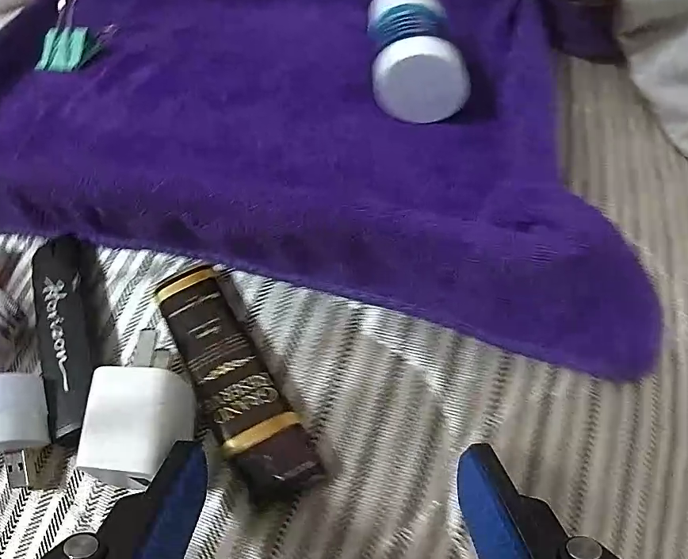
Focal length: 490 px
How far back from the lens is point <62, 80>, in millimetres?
239mm
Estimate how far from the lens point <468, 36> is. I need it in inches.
9.3in
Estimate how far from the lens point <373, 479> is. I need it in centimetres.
12.4cm
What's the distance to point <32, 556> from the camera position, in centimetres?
10.6cm
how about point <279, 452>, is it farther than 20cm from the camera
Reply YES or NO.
NO
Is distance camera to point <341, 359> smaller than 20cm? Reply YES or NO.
YES
